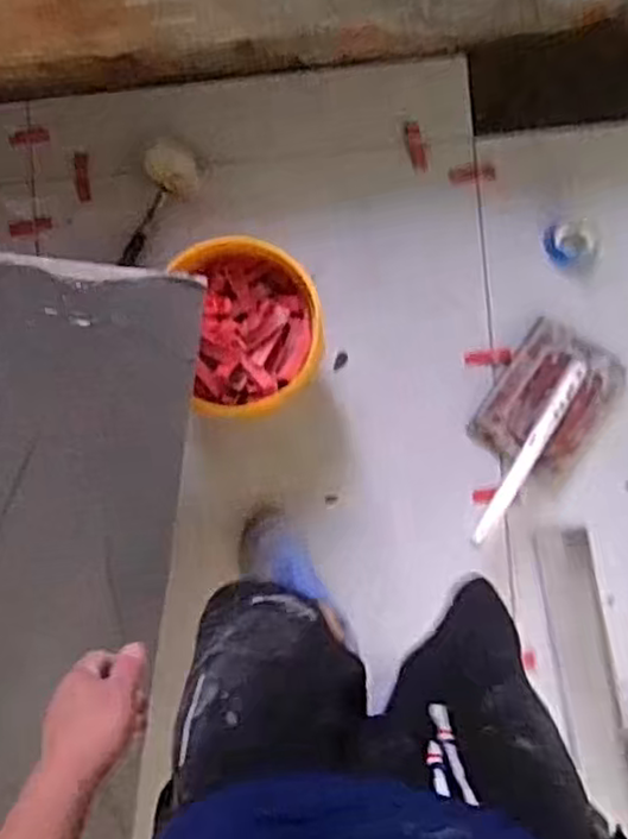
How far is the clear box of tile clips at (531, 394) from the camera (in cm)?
128.8
